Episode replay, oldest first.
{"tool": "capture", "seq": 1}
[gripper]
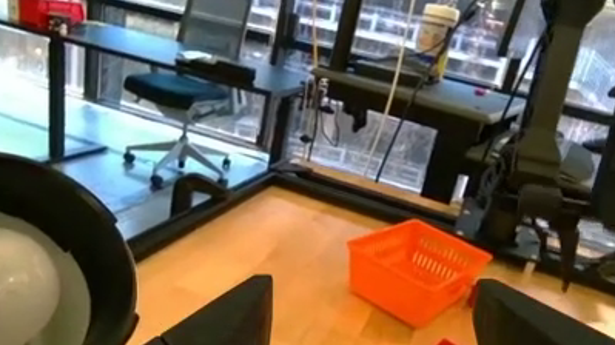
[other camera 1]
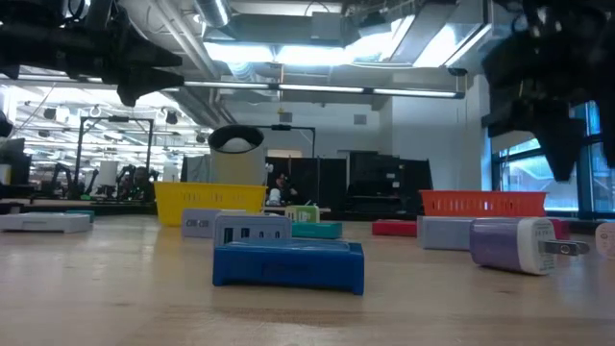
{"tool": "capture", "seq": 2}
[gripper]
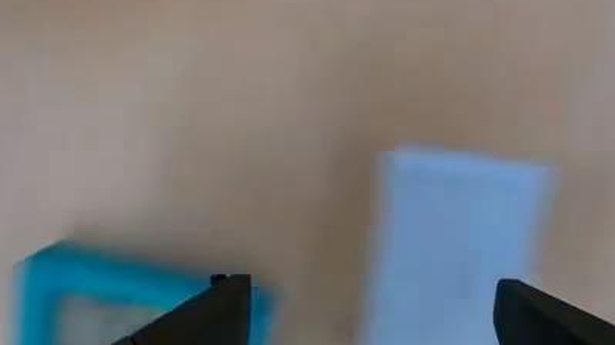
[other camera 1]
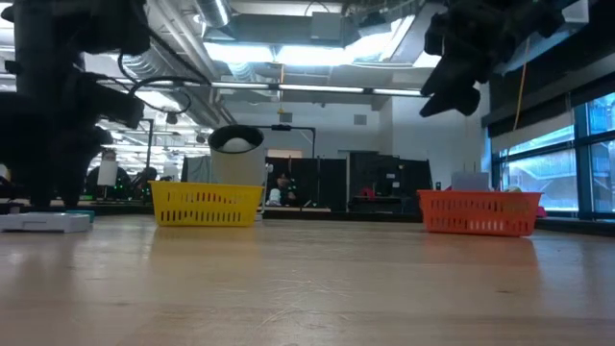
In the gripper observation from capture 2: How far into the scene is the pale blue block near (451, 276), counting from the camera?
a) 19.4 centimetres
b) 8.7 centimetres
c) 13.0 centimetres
c
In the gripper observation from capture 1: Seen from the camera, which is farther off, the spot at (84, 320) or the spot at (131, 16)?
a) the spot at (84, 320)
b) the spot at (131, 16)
b
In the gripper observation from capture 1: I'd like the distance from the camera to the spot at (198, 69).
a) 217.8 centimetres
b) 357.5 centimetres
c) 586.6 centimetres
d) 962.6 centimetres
a
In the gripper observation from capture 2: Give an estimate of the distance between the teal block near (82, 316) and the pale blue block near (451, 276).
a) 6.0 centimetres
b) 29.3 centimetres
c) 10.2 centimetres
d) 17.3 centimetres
c
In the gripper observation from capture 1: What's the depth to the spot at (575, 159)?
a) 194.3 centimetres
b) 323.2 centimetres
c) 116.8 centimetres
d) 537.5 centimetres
c
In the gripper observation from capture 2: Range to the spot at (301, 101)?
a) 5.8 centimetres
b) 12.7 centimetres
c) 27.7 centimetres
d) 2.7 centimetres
b
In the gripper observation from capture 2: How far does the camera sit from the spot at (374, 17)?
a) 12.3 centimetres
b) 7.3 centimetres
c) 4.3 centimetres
a
